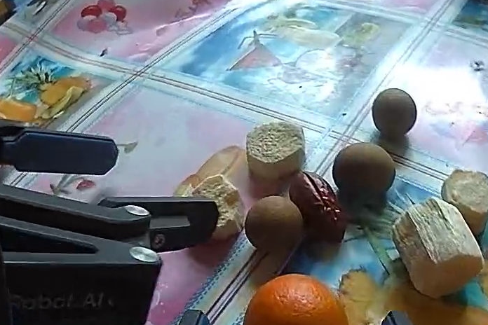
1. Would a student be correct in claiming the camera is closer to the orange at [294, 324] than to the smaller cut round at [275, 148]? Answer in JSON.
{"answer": "yes"}
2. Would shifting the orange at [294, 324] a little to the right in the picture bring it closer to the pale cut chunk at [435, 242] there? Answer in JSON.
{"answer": "yes"}
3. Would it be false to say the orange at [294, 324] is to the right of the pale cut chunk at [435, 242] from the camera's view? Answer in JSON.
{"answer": "yes"}
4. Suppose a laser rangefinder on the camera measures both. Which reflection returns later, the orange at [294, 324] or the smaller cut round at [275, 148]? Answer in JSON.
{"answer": "the smaller cut round"}
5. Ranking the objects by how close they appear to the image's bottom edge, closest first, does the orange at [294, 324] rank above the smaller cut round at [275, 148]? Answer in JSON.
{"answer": "yes"}
